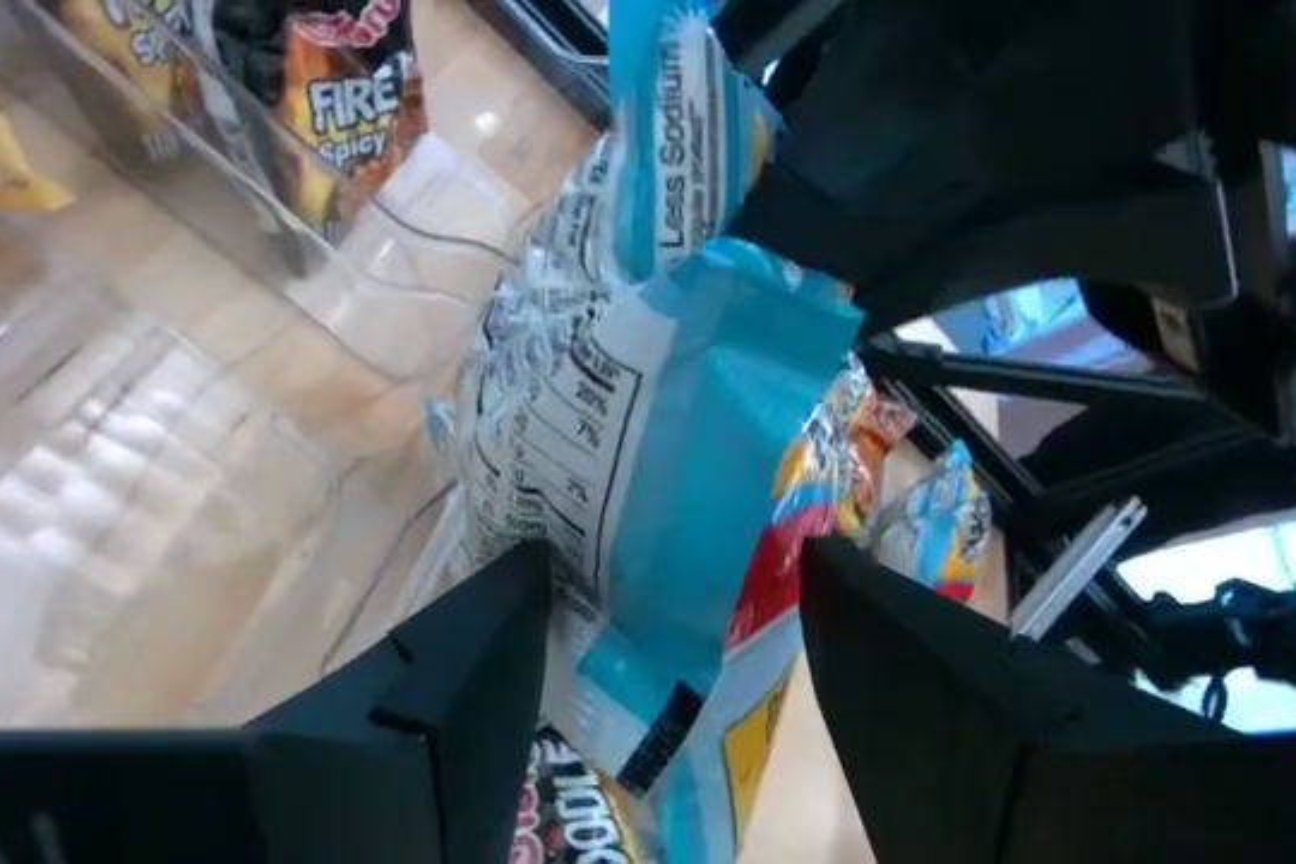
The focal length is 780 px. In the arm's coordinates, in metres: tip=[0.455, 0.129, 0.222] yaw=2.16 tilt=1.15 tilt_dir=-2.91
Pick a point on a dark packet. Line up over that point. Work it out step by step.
Dark packet: at (577, 812)
Going straight down, the gripper lands at: (668, 574)
Error right in the image ≈ 0.110 m (measured in the arm's xy plane; from this camera angle, the point appears left of the landing spot)
Error up in the image ≈ 0.015 m (measured in the arm's xy plane; from this camera angle, the point appears below the landing spot)
Image right, in the arm's axes = (cos(yaw), sin(yaw)) = (cos(2.16), sin(2.16)) = (-0.556, 0.831)
Image up, in the arm's axes = (-sin(yaw), cos(yaw)) = (-0.831, -0.556)
Move = error right * image right + error up * image up = 0.110 * (-0.556, 0.831) + 0.015 * (-0.831, -0.556) = (-0.074, 0.083) m
Target = tip + move = (0.455, 0.129) + (-0.074, 0.083) = (0.381, 0.212) m
Length of the move = sqrt((-0.074)^2 + 0.083^2) = 0.111 m
Lined up before the move (within 0.02 m)? 0.111 >= 0.02, so no
